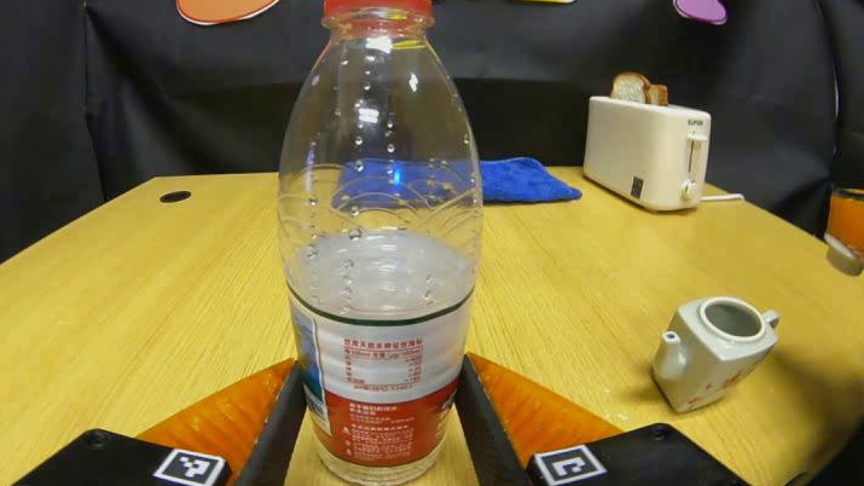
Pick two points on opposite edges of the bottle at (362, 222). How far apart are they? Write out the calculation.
Actual size ≈ 5.6 cm
Edge pixels: (278, 222), (481, 222)
Size in the image = 481 − 278 = 203 px
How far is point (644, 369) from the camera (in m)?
0.180
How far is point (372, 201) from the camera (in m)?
0.093
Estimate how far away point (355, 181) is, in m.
0.092
